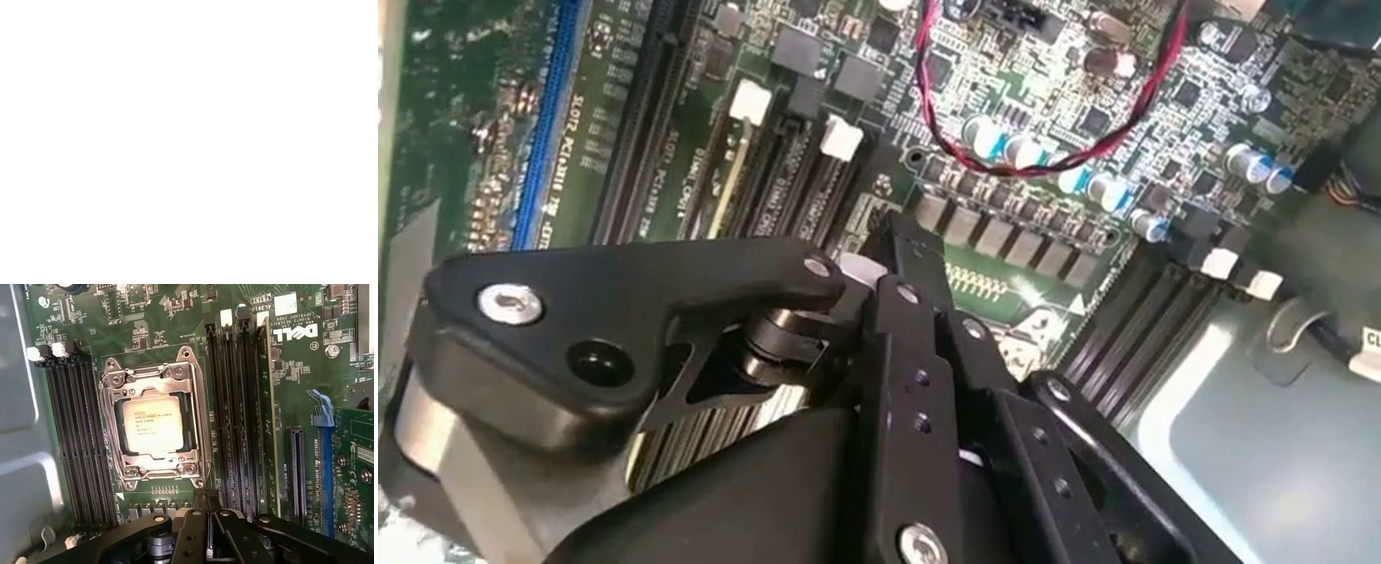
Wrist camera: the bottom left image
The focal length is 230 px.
The z-distance from the camera to the cpu @ column 154, row 426 is 163mm.
The z-distance from the camera to the surface at column 134, row 500 is 184mm.
The z-distance from the camera to the cover @ column 195, row 421 is 161mm.
